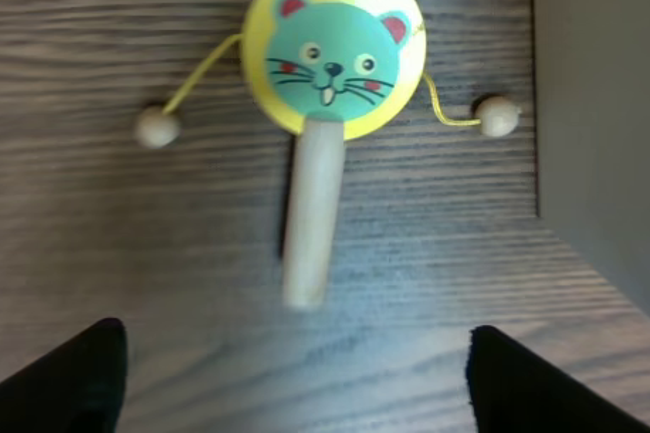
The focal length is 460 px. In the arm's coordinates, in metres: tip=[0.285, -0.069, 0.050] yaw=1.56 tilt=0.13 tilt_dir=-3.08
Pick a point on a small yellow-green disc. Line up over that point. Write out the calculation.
Small yellow-green disc: pixel (334, 44)
Where the gripper would land: (299, 243)
Error right in the image ≈ 0.008 m
Error up in the image ≈ 0.057 m
Image right, in the arm's axes = (cos(yaw), sin(yaw)) = (cos(1.56), sin(1.56)) = (0.011, 1.000)
Image up, in the arm's axes = (-sin(yaw), cos(yaw)) = (-1.000, 0.011)
Move = error right × image right + error up × image up = 0.008 × (0.011, 1.000) + 0.057 × (-1.000, 0.011) = (-0.057, 0.009) m
Goal = tip + move = (0.285, -0.069) + (-0.057, 0.009) = (0.228, -0.060) m
Distance to move = √((-0.057)² + 0.009²) = 0.058 m
Lined up to begin with (within 0.02 m)? 0.058 ≥ 0.02, so no
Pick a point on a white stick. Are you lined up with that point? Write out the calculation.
White stick: pixel (318, 162)
Where the gripper would land: (299, 243)
Error right in the image ≈ 0.006 m
Error up in the image ≈ 0.024 m
Image right, in the arm's axes = (cos(yaw), sin(yaw)) = (cos(1.56), sin(1.56)) = (0.011, 1.000)
Image up, in the arm's axes = (-sin(yaw), cos(yaw)) = (-1.000, 0.011)
Move = error right × image right + error up × image up = 0.006 × (0.011, 1.000) + 0.024 × (-1.000, 0.011) = (-0.024, 0.006) m
Goal = tip + move = (0.285, -0.069) + (-0.024, 0.006) = (0.261, -0.063) m
Distance to move = √((-0.024)² + 0.006²) = 0.025 m
Lined up (within 0.02 m)? 0.025 ≥ 0.02, so no
